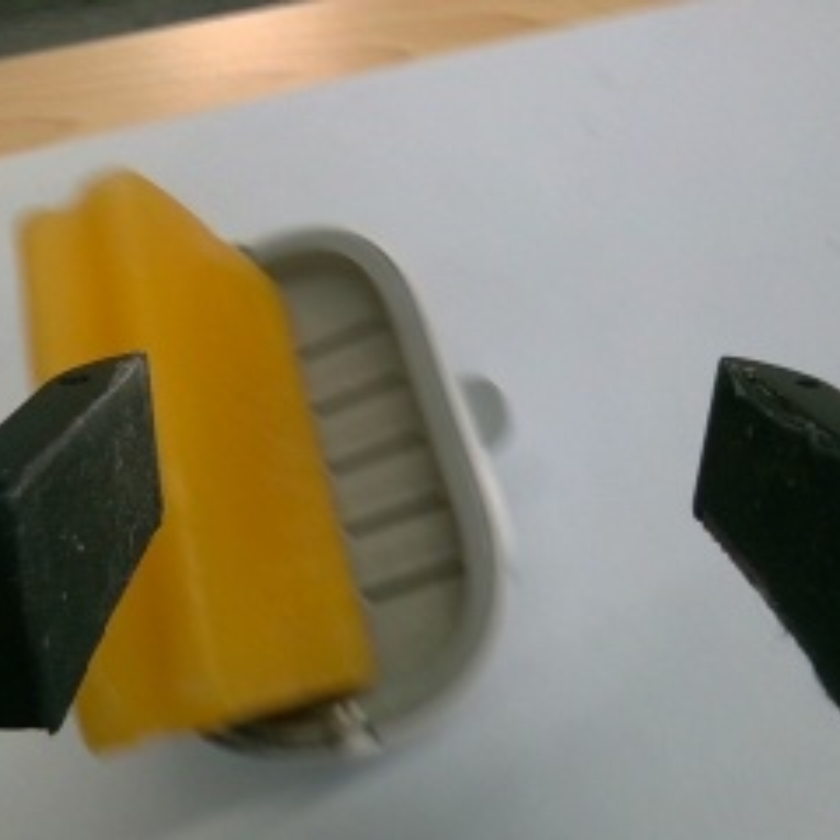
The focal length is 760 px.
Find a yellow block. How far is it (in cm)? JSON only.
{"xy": [236, 642], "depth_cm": 14.0}
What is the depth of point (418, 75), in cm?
29.4
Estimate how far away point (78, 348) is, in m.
0.150
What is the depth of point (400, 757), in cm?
20.5
